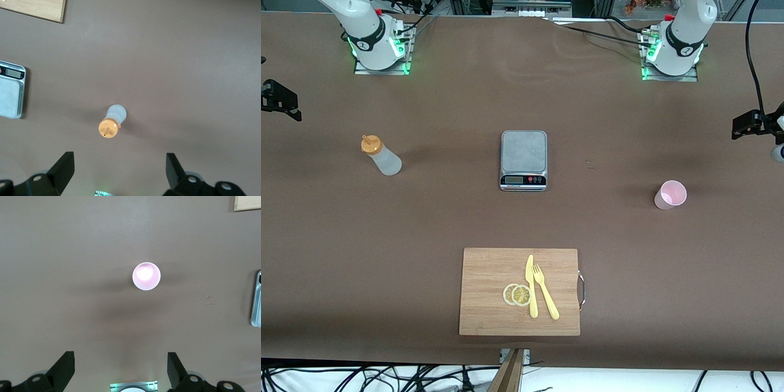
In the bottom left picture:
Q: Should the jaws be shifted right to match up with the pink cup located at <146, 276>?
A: Yes
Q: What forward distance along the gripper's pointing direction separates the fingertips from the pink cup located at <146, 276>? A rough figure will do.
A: 35 cm
